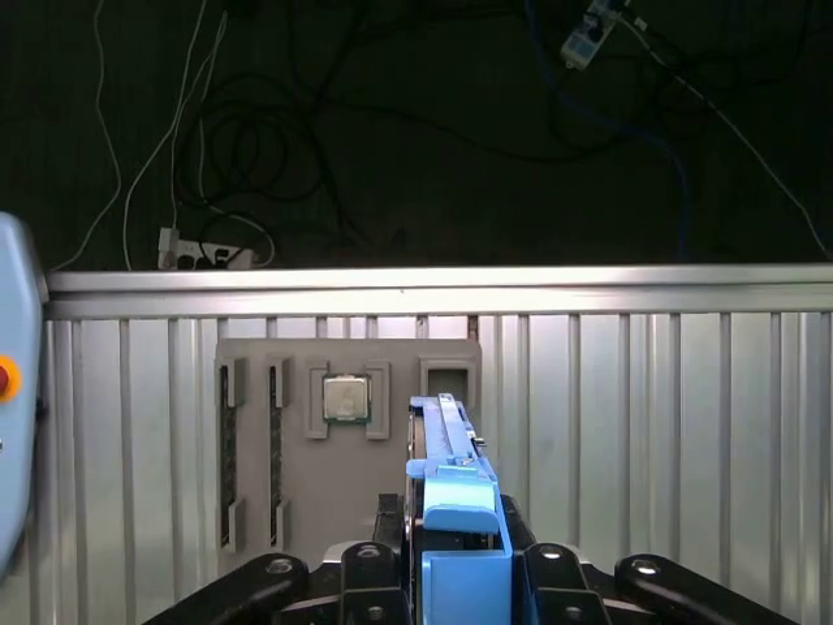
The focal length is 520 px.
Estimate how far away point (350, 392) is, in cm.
38.8
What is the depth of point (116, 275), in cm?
40.9
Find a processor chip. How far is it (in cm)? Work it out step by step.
Position in the image: (345, 391)
Edges: (347, 375), (347, 421)
Size in pixels = 421 - 375 = 46 px
Physical size ~ 3.5 cm
Distance from the camera = focal length * physical size / size in pixels = 520 * 3.5 / 46 = 39.6 cm
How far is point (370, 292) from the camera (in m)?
0.408
